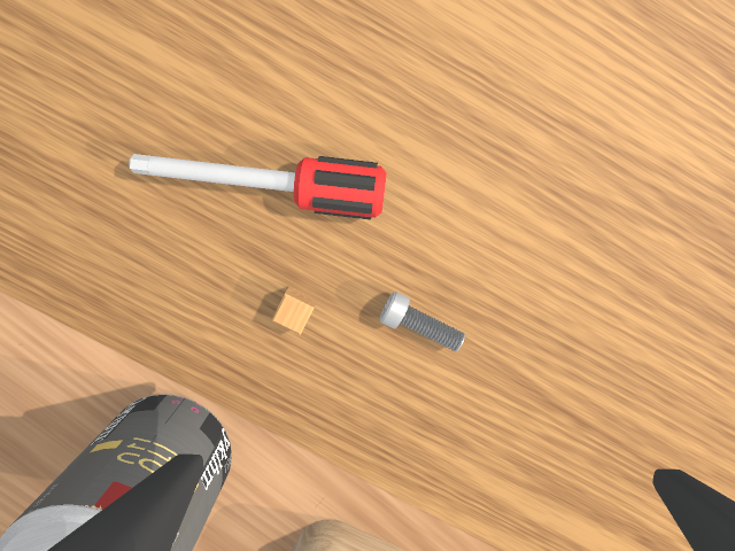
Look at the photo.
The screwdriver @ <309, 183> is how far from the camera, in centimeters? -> About 26.7 cm
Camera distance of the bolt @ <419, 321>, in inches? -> About 11.6 in
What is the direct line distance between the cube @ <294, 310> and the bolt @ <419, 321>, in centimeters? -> About 6.7 cm
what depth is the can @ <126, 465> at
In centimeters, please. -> About 25.3 cm
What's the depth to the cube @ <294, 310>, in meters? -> About 0.292 m
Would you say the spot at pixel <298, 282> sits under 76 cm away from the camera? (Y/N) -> Y
